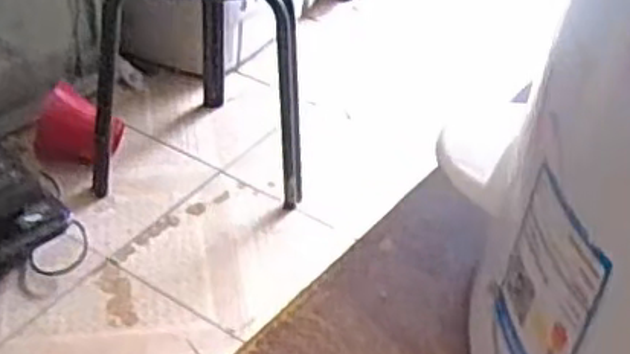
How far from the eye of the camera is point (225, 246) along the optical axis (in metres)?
1.467

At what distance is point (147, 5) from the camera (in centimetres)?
169.4

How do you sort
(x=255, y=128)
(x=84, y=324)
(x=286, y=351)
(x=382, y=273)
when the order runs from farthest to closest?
(x=255, y=128) → (x=84, y=324) → (x=382, y=273) → (x=286, y=351)

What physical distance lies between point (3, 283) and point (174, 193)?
1.144ft

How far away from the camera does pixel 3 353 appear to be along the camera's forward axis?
1221mm

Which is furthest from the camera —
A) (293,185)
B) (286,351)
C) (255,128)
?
(255,128)

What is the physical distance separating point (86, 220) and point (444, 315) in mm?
1160

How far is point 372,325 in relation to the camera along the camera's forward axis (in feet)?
1.126

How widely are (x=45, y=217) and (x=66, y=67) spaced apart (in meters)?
0.437

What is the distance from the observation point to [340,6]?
7.333 feet

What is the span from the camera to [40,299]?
1308 millimetres

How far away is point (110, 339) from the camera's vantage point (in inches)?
50.94

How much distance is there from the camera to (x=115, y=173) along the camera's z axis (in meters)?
1.549

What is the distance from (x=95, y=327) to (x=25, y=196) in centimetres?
21.5

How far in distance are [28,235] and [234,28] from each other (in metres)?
0.695

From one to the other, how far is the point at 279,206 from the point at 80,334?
1.390 ft

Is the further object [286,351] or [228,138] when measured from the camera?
[228,138]

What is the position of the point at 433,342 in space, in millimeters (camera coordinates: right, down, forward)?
(44, 61, 341)

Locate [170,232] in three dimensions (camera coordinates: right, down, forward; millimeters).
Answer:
(-237, 91, 1475)

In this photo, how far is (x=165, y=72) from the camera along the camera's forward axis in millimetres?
1767

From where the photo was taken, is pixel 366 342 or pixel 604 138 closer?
pixel 604 138

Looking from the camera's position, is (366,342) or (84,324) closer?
(366,342)

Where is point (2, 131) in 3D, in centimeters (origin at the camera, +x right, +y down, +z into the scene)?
(-56.5, -8.1, 160.5)
